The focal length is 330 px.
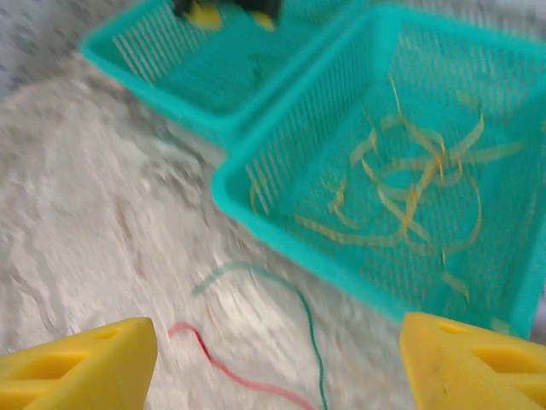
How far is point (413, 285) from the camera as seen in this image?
338 mm

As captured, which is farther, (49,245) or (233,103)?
(233,103)

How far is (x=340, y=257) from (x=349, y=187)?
9.0cm

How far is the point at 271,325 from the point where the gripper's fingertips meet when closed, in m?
0.251

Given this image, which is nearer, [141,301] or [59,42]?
[141,301]

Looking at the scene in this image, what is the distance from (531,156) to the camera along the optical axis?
0.347 meters

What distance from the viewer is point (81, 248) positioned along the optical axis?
1.271 feet

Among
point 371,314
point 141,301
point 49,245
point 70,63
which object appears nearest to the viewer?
point 371,314

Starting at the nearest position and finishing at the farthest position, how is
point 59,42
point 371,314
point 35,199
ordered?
point 371,314 < point 35,199 < point 59,42

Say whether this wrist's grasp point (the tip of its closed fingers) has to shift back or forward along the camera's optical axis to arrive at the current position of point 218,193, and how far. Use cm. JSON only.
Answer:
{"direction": "forward", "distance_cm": 19.4}

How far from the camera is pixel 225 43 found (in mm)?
561

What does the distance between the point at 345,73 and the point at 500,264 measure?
269 mm

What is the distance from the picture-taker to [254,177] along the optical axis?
1.085 ft

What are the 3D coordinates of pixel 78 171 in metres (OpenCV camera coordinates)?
(-0.265, -0.046, 0.447)

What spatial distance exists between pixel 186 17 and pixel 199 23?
0.082ft

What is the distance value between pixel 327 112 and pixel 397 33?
14.3 cm

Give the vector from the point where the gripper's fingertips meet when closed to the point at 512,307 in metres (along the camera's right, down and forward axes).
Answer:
(0.163, 0.035, 0.134)

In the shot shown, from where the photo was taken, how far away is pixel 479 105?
1.387 feet

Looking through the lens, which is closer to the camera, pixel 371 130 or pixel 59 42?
pixel 371 130

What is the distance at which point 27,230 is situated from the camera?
15.93 inches

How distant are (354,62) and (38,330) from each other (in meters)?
0.470

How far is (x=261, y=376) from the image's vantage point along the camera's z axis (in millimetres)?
308

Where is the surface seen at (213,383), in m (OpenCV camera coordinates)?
(-0.056, 0.165, 0.308)

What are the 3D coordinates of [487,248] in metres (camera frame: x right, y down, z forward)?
(0.209, 0.042, 0.323)

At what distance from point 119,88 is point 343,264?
0.441 m

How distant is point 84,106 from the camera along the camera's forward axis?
0.513m

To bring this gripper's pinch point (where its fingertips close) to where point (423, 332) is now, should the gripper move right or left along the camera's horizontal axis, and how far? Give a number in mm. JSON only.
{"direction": "right", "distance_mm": 35}
